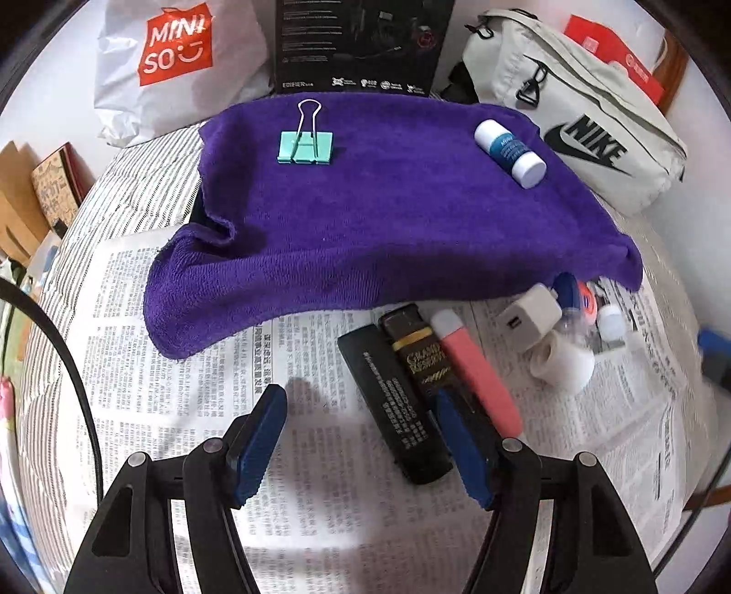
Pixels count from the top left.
Input: Compare the depth of the green clip located at 304,145 and the black box located at 397,406. Which is farther?
Output: the green clip
Input: Does the newspaper located at 319,502 or the purple towel located at 388,219 sit farther from the camera?
Output: the purple towel
Input: To pick up the black box located at 397,406, how wide is it across in millimeters? No need to be exact. Spell it out.
Output: twenty-three millimetres
Input: Which sits closer to the camera, the white bottle located at 511,153 or the pink stick located at 475,369, in this frame?
Output: the pink stick
